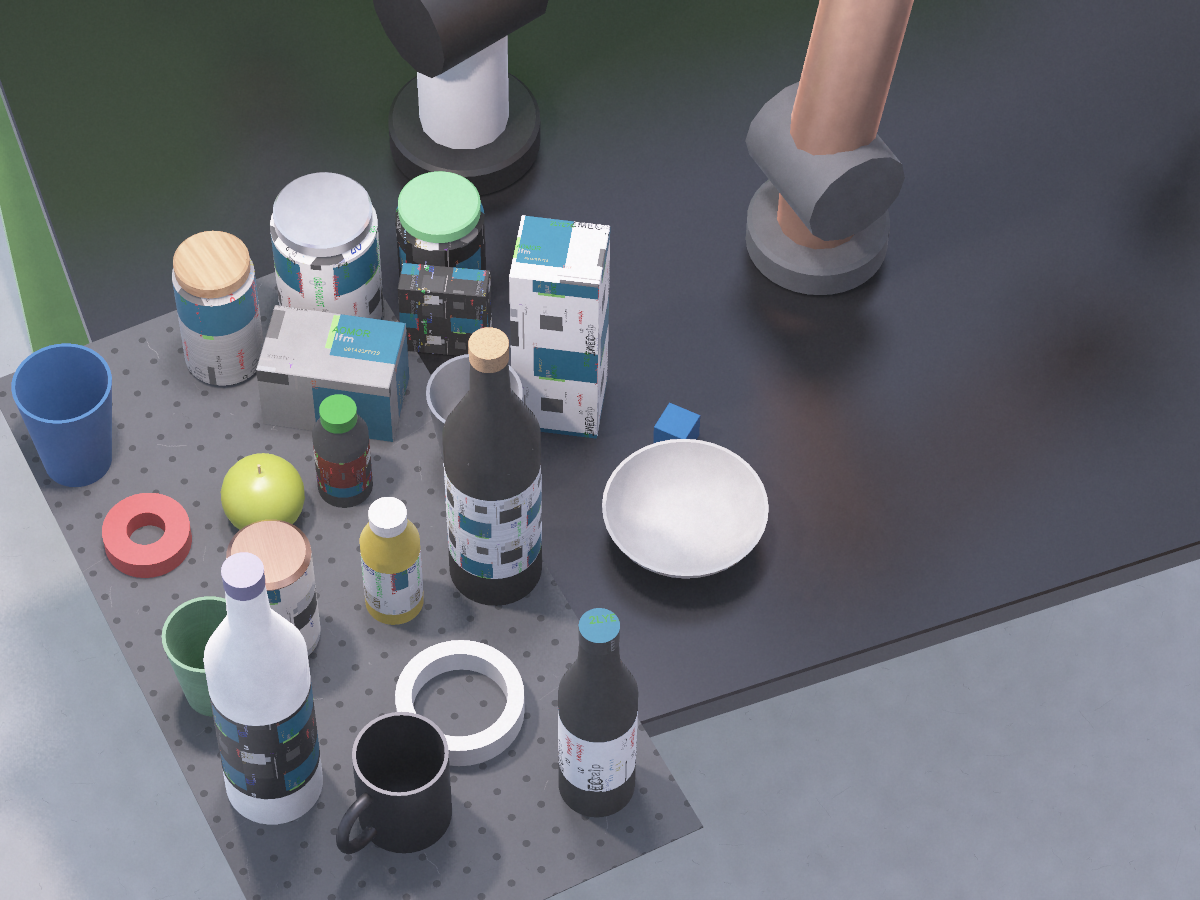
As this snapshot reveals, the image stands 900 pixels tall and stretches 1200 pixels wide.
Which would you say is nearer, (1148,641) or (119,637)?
(119,637)

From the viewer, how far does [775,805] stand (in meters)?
3.21

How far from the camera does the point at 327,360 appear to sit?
8.574 feet

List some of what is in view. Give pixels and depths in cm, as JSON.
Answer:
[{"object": "cup", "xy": [67, 411], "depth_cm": 263.8}]

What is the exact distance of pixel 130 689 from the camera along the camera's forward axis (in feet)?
10.77

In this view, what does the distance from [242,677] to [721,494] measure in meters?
0.51

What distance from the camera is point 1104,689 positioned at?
3294 millimetres

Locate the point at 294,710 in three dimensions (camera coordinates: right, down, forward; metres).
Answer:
(-0.226, 0.192, 2.330)

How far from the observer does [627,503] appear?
2.61 metres

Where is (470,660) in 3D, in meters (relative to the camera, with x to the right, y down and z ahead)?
(-0.103, 0.168, 2.518)

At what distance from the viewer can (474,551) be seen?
8.224ft

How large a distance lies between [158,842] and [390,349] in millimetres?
784

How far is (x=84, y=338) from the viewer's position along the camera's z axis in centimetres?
347.7

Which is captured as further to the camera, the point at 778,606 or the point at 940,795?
the point at 940,795

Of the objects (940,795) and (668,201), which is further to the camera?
(940,795)

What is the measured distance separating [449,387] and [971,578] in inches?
17.99

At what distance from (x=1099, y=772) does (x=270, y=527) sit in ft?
3.69

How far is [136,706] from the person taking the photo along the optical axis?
327.1cm
